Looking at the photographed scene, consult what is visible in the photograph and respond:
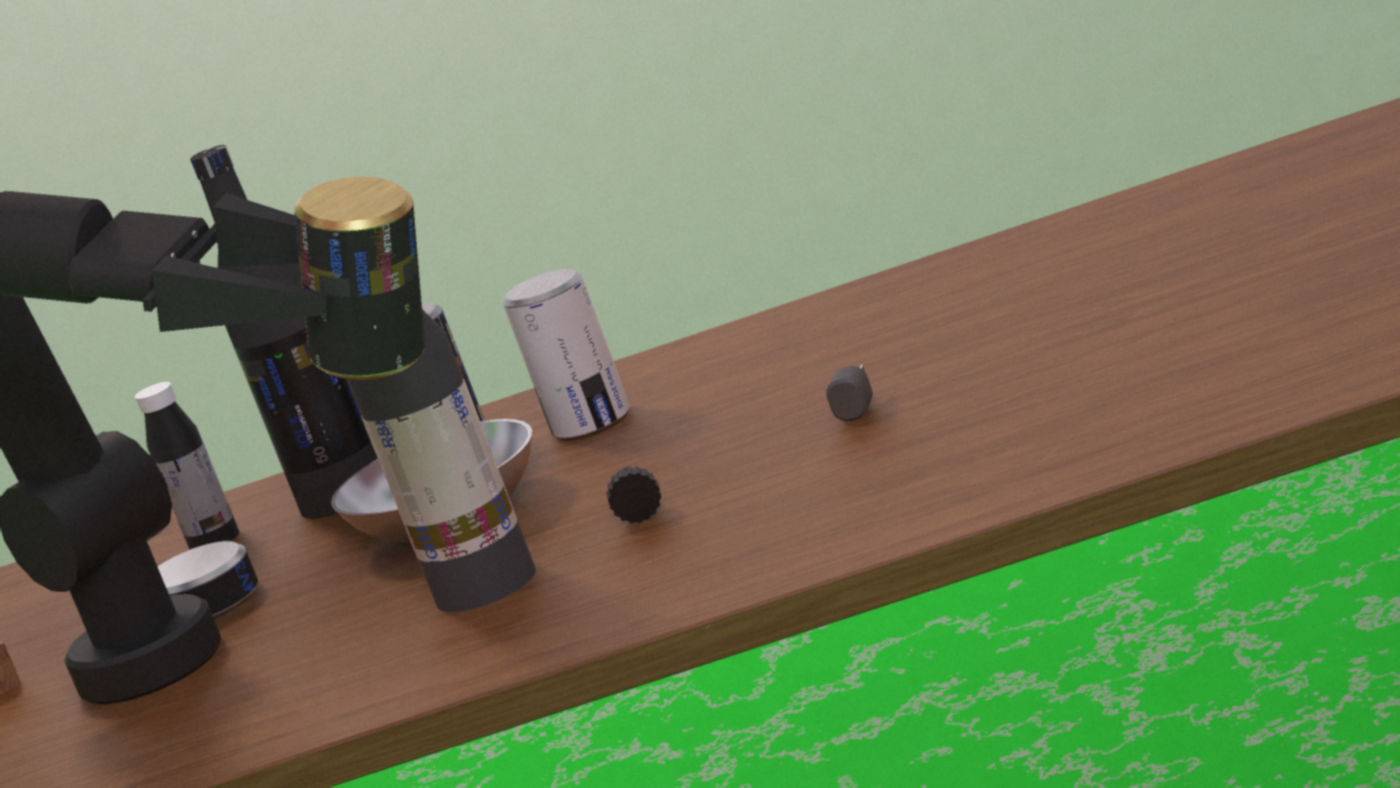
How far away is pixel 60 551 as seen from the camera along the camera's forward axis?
2533 mm

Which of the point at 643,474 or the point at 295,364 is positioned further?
the point at 295,364

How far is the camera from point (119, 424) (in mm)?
5115

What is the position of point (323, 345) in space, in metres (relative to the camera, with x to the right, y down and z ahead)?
(-0.236, -0.030, 2.232)

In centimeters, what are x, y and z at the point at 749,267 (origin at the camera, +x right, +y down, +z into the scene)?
(6.8, -17.4, 488.8)

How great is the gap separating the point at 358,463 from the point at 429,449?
0.360 metres

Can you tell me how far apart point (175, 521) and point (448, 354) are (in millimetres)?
559

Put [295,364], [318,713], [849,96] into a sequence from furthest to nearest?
[849,96], [295,364], [318,713]

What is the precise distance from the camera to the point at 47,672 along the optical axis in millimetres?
2691

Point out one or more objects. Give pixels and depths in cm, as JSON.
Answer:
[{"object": "bottle", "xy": [445, 478], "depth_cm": 247.2}]

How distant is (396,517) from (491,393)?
2391mm

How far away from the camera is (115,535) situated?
2547 mm

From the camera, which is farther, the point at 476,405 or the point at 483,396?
the point at 483,396

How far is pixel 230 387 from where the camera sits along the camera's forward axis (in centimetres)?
506.9

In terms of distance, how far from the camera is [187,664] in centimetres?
256.9

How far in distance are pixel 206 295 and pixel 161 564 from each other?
55.6cm

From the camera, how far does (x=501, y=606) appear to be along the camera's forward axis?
2487 mm

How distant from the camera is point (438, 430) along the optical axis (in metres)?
2.463
